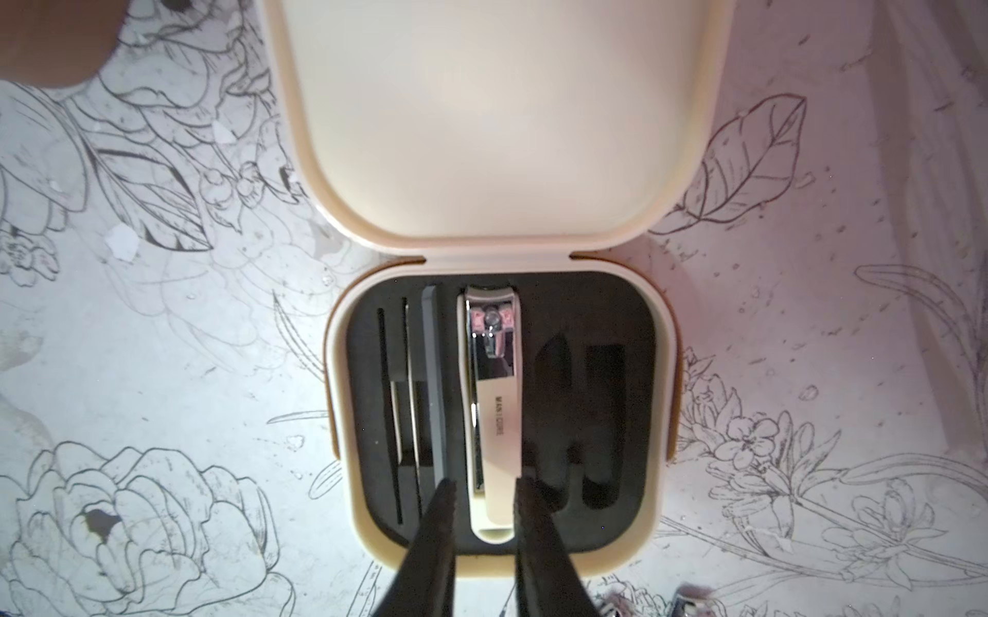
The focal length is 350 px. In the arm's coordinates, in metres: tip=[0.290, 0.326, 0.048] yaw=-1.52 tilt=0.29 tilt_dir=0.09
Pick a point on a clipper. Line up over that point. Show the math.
Clipper: pixel (489, 394)
Spot straight below the gripper: (489, 455)
Gap right in the picture ≈ 0.000 m
Gap up in the picture ≈ 0.021 m
Picture right, in the arm's axes = (cos(yaw), sin(yaw)) = (cos(-1.52), sin(-1.52)) = (0.051, -0.999)
Picture up, in the arm's axes = (-sin(yaw), cos(yaw)) = (0.999, 0.051)
Move = gap right · picture right + gap up · picture up = 0.000 · (0.051, -0.999) + 0.021 · (0.999, 0.051) = (0.021, 0.001) m
Target = tip + move = (0.290, 0.326) + (0.021, 0.001) = (0.311, 0.327) m
Length of the move = √(0.021² + 0.001²) = 0.021 m
Lined up before moving (within 0.02 m)? 0.021 ≥ 0.02, so no
